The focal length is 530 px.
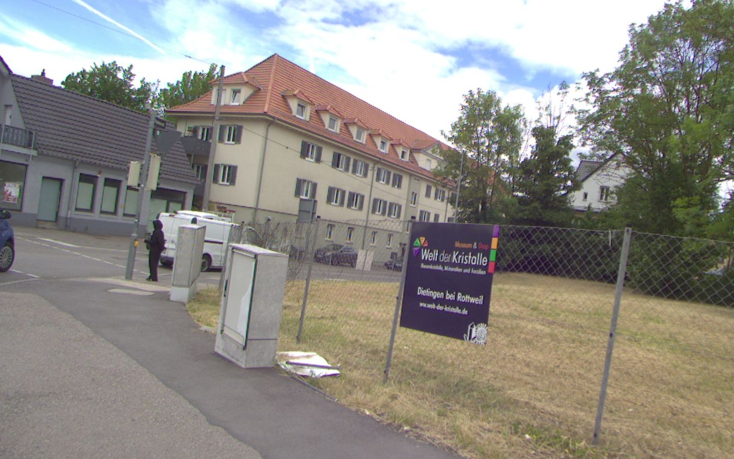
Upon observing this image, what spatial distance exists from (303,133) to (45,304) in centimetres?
3391

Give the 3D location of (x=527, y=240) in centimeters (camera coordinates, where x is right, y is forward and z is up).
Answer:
(1089, 3466, -69)

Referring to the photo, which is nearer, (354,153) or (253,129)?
(253,129)

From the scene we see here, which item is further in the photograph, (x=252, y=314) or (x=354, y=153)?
(x=354, y=153)

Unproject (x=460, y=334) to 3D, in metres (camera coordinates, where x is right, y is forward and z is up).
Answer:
(0.82, 4.54, -0.89)

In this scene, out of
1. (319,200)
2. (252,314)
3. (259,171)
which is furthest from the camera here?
(319,200)

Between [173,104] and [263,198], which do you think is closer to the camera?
[263,198]

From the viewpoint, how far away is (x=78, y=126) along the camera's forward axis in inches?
1172

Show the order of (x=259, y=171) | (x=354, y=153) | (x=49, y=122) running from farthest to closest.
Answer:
(x=354, y=153) > (x=259, y=171) > (x=49, y=122)

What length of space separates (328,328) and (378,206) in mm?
43557

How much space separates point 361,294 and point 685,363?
7353mm

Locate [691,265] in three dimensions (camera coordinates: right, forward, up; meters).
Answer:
(18.85, 28.88, -1.98)

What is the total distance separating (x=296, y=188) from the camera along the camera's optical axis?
135ft

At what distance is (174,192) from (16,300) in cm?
2763

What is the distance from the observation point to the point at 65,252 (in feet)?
63.7

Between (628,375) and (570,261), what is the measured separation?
99.1 ft

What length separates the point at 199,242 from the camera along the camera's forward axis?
1043cm

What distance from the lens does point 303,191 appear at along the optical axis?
42.2 meters

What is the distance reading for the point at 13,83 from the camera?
2846 cm

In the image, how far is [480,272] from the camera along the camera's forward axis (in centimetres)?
446

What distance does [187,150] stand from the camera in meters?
39.3

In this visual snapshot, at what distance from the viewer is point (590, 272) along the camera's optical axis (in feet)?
109

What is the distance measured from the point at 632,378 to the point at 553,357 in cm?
100
